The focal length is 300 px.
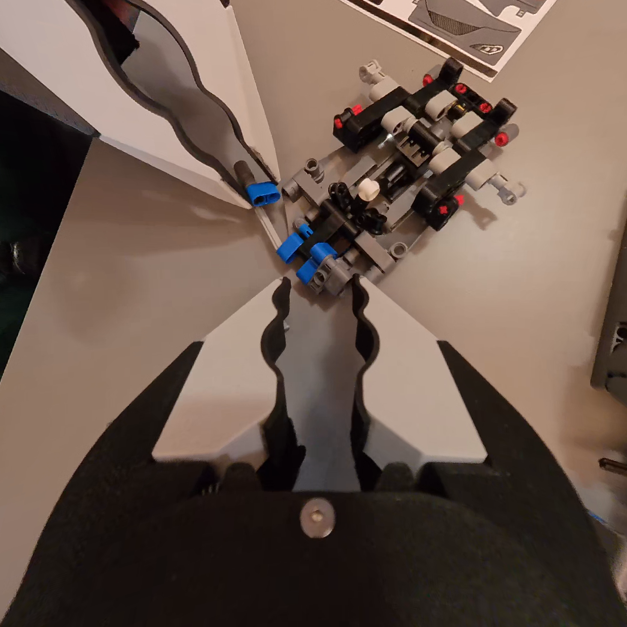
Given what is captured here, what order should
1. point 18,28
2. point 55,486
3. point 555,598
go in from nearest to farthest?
point 555,598
point 18,28
point 55,486

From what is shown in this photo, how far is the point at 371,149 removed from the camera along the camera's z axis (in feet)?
0.534

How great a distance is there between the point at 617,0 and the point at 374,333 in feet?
0.719

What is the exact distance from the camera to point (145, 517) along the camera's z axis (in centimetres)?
5.4

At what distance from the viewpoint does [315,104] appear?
17.5 centimetres

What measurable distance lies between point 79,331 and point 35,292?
44 millimetres

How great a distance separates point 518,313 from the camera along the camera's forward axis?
146 mm

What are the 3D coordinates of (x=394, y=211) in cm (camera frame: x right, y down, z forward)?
(4.1, -5.1, 14.7)

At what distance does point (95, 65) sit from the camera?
0.338 ft

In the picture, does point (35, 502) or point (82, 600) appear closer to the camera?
point (82, 600)

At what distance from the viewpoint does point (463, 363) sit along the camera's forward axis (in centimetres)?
8.5

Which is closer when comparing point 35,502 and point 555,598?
point 555,598

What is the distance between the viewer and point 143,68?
0.199 meters

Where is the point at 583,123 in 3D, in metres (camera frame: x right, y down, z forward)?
(0.136, -0.096, 0.146)

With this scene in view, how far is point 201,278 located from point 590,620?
7.32 inches

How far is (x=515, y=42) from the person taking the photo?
0.154 m

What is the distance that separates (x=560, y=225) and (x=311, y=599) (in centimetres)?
18.0

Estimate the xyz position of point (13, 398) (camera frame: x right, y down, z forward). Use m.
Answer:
(-0.192, 0.054, 0.201)

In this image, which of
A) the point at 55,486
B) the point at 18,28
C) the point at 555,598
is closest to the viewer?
the point at 555,598

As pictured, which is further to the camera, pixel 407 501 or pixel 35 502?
pixel 35 502

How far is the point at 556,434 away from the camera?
14.0cm

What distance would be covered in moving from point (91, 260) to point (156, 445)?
0.597ft

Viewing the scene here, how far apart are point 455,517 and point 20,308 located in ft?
0.890
